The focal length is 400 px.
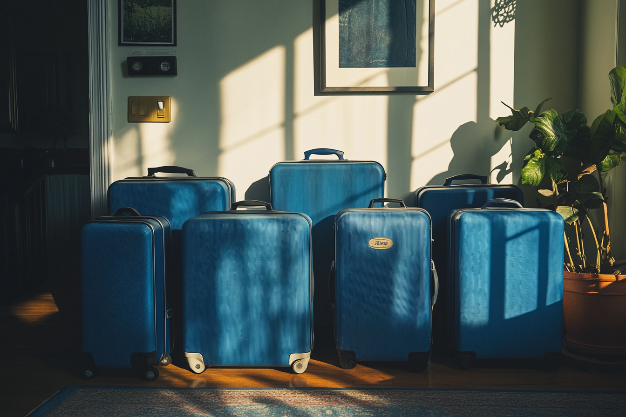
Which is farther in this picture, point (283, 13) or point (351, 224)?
point (283, 13)

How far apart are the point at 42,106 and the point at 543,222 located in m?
5.48

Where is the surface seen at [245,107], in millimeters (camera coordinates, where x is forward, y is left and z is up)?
(2027, 345, 516)

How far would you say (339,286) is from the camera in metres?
1.48

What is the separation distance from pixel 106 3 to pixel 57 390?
1773mm

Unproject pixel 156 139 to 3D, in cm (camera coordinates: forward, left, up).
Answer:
(204, 80, 36)

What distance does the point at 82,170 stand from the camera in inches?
159

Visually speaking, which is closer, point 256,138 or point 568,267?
point 568,267

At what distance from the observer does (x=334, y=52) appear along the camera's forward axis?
77.8 inches

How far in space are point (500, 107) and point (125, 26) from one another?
6.35 feet

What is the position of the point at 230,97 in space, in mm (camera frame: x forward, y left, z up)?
(2027, 419, 569)

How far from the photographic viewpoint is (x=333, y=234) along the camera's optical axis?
183 centimetres

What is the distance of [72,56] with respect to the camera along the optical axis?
4898mm

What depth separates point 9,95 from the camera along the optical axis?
175 inches

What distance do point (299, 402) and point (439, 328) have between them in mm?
760

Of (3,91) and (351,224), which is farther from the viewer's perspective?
(3,91)

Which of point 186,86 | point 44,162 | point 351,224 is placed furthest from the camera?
point 44,162

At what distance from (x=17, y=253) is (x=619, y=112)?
337 centimetres

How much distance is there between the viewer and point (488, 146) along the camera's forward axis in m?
2.01

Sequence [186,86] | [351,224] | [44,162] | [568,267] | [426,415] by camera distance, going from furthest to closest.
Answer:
[44,162] > [186,86] > [568,267] > [351,224] > [426,415]

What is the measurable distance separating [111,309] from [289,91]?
1.28 meters

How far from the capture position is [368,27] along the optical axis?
1973 mm

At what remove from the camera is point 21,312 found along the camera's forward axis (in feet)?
7.40
